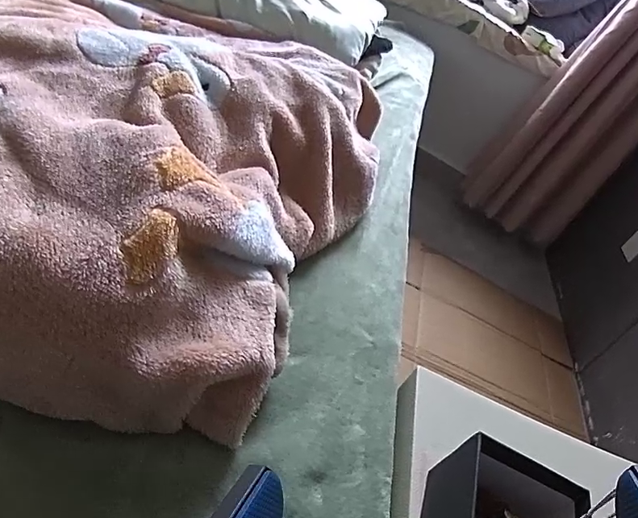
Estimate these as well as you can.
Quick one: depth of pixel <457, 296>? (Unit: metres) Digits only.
1.35
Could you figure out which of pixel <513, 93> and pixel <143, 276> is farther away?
pixel <513, 93>
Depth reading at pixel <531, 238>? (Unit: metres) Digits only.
1.78
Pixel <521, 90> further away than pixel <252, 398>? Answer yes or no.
Yes
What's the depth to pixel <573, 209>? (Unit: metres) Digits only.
1.65
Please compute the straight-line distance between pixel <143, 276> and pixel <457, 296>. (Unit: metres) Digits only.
1.21
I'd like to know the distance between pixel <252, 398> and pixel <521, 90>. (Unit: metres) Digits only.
1.65
